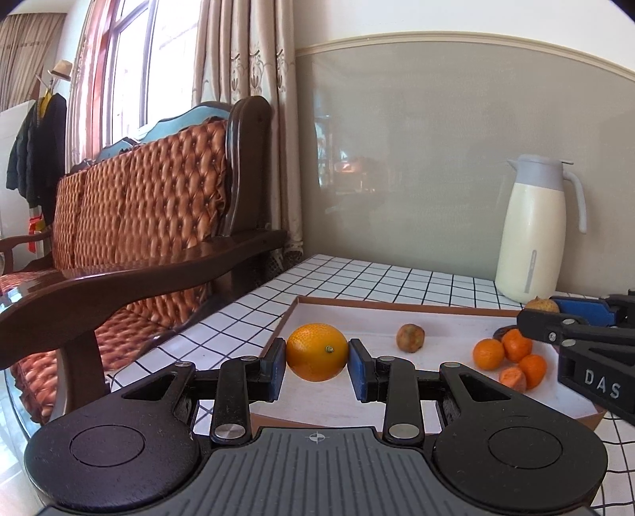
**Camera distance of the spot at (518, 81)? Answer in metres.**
0.435 metres

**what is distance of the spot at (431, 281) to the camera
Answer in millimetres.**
579 millimetres

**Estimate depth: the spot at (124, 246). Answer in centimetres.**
81.0 centimetres

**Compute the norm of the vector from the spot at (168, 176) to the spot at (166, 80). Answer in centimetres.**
79.5 centimetres

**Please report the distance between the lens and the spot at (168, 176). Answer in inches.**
27.6 inches

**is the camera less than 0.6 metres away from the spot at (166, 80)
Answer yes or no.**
no

